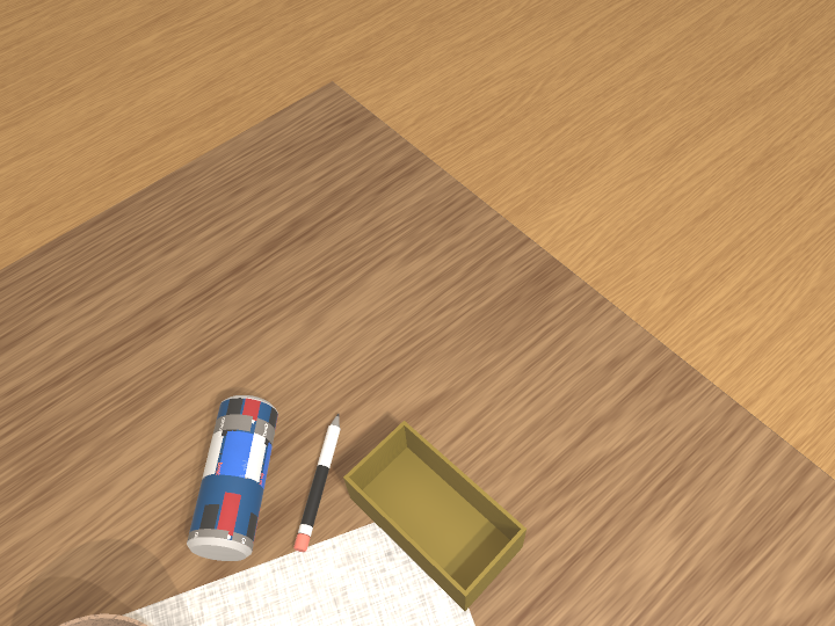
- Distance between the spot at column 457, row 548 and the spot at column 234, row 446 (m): 0.21 meters
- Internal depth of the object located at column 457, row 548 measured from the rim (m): 0.05 meters
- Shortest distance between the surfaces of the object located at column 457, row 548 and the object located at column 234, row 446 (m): 0.07 meters
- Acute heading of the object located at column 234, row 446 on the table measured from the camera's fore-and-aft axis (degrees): 8 deg
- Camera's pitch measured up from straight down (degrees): 34 deg
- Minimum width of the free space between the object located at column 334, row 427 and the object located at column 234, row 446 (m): 0.03 meters
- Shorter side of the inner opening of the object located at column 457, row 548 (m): 0.06 meters
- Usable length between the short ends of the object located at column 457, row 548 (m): 0.13 meters
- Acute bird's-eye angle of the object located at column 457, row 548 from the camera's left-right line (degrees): 45 deg
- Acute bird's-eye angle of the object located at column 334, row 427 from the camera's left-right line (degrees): 79 deg
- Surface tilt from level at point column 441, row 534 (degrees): 0 deg
